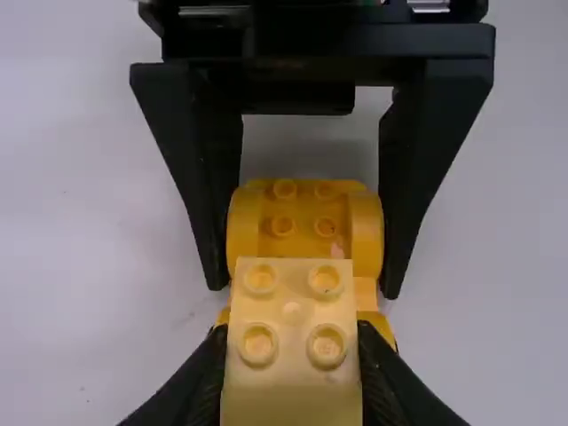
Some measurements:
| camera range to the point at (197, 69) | 10.4 centimetres |
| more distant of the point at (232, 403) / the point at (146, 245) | the point at (146, 245) |
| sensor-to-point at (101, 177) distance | 16.8 centimetres |
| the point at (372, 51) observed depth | 9.4 centimetres |
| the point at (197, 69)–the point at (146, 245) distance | 8.2 centimetres |
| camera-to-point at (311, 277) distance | 9.1 centimetres |
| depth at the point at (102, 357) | 12.9 centimetres |
